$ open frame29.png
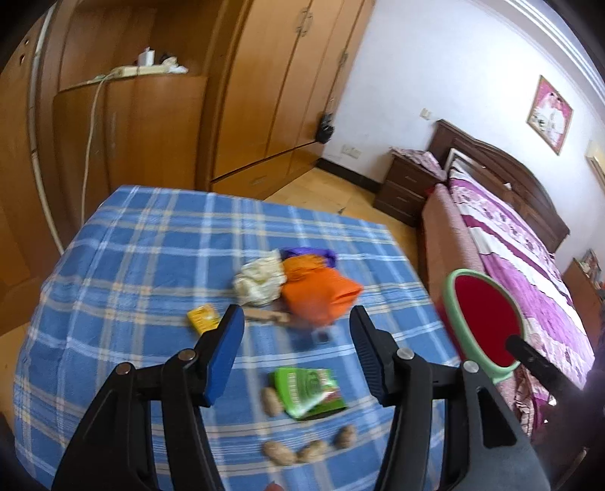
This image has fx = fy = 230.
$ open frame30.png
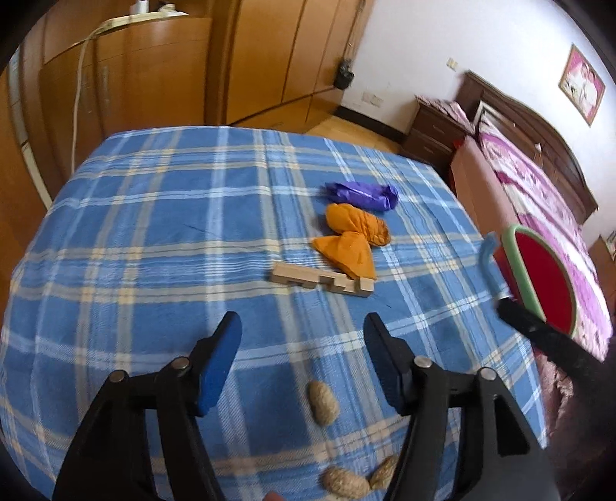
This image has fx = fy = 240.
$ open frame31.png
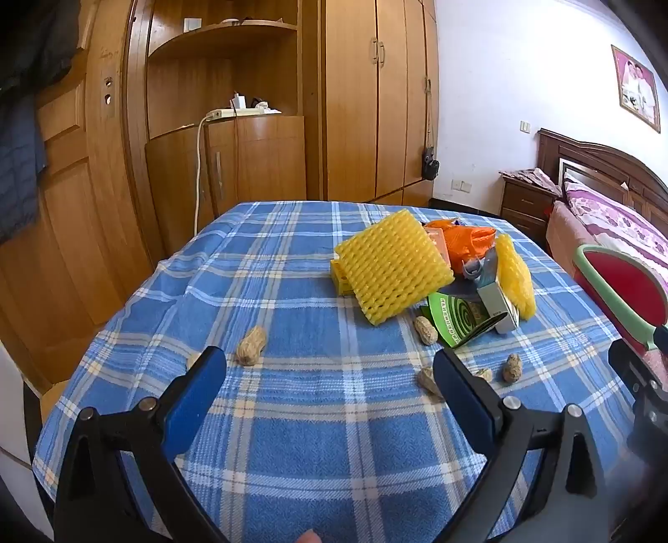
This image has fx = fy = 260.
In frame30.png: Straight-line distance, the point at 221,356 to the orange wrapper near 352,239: thirteen centimetres.
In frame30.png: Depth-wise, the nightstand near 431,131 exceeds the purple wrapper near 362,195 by one hundred eighteen centimetres.
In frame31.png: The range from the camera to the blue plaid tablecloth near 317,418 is thirteen centimetres.
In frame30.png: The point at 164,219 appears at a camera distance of seventeen centimetres.
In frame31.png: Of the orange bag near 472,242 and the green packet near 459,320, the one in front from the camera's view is the green packet.
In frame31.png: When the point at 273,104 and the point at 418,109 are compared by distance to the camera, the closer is the point at 273,104.
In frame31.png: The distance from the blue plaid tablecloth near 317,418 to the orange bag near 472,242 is twenty-one centimetres.
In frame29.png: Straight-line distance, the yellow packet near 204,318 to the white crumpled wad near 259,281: seven centimetres.
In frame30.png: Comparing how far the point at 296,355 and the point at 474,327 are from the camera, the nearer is the point at 296,355.
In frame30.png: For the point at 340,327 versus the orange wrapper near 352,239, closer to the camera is the point at 340,327.
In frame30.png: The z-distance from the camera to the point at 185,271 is fifteen centimetres.
